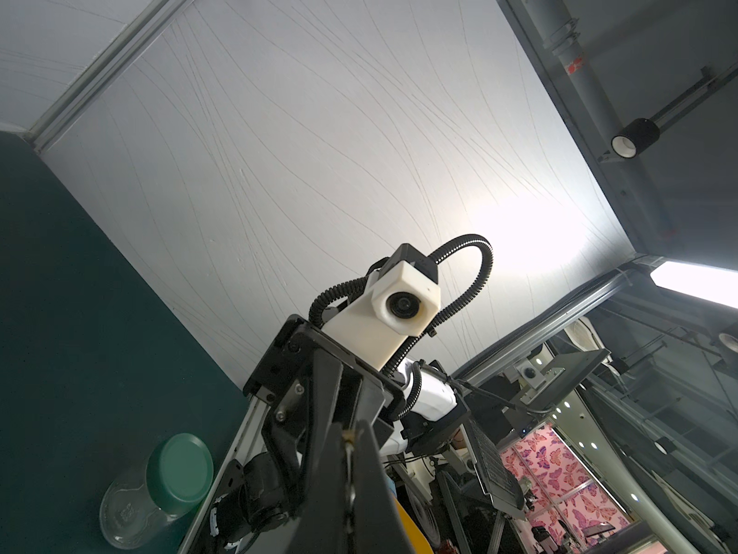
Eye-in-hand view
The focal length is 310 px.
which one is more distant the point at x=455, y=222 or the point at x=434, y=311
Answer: the point at x=455, y=222
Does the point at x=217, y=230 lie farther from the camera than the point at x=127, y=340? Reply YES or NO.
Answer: YES
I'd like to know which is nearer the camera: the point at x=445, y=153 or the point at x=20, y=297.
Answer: the point at x=20, y=297
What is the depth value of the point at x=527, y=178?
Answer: 72.6 centimeters
